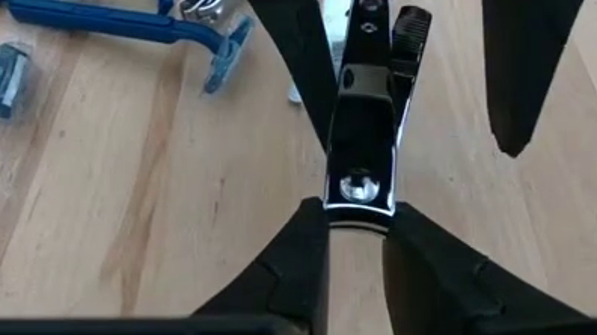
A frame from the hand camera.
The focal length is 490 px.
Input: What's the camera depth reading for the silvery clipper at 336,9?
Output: ~21.8 centimeters
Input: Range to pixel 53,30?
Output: ~22.6 centimeters
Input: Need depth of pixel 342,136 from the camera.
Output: ~10.9 centimeters
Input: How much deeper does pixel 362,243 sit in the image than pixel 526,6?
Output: ~6.0 centimeters
